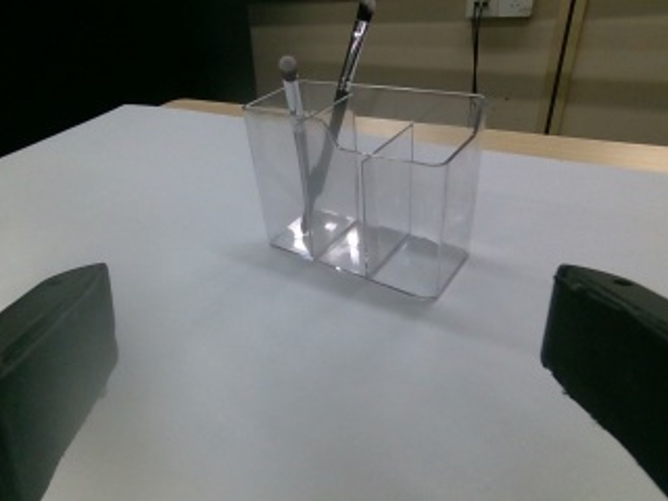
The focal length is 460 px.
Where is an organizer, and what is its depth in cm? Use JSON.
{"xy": [366, 163], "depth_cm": 23.3}
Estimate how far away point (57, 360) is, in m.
0.069
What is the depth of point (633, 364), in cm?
6.9
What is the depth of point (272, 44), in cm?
168.0
